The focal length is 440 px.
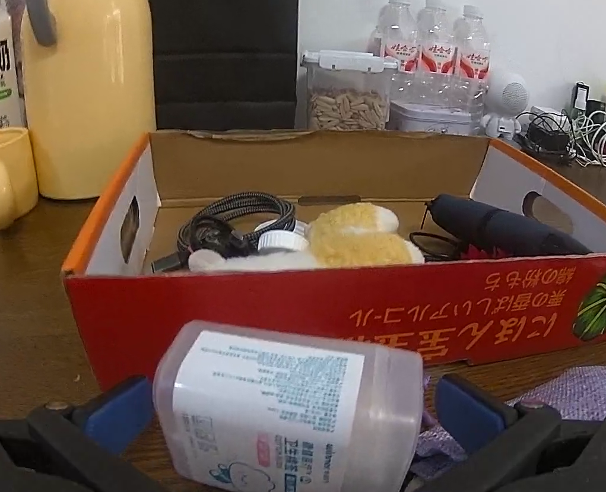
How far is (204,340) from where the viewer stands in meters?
0.143

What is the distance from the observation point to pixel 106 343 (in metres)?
0.175

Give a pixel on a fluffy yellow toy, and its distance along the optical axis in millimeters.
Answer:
(361, 241), 220 millimeters

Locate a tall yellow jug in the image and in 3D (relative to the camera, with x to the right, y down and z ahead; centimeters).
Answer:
(88, 51), at (-19.4, -18.1, 34.3)

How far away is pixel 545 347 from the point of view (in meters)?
0.231

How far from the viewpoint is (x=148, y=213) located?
335mm

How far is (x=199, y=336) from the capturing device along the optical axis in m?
0.145

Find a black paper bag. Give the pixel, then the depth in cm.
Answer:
(221,15), 47.9 cm

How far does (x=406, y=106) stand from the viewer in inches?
22.81

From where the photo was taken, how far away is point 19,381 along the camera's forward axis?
0.638ft

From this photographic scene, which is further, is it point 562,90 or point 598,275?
point 562,90

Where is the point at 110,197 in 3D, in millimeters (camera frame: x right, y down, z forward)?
(-105, -28, 227)

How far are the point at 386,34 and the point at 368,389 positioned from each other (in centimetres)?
60.3

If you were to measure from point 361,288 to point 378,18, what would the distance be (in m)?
0.576

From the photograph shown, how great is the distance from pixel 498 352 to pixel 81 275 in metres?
0.211

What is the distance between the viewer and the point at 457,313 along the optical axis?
198 millimetres

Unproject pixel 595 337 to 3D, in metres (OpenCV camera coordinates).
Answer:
(0.191, 0.057, 0.239)

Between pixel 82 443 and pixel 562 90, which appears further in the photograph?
pixel 562 90

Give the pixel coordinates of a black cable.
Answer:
(233, 226)

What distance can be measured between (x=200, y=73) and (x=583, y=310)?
477mm
